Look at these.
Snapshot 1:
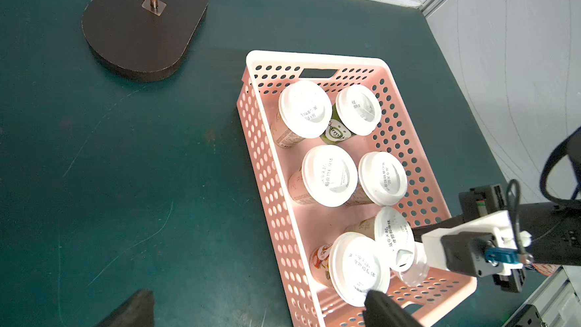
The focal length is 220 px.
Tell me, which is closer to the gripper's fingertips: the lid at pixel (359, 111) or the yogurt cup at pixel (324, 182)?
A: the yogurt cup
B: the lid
A: the yogurt cup
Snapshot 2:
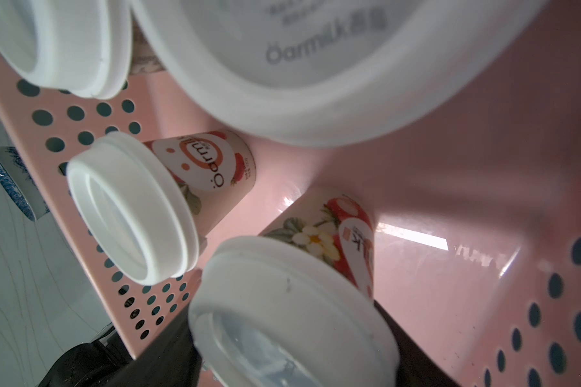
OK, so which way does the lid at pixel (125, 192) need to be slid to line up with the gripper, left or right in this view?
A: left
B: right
B: right
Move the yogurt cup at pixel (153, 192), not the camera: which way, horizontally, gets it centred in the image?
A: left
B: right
B: right
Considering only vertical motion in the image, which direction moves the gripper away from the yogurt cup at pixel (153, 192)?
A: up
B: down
B: down
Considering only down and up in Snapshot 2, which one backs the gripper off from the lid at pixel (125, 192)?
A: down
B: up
A: down
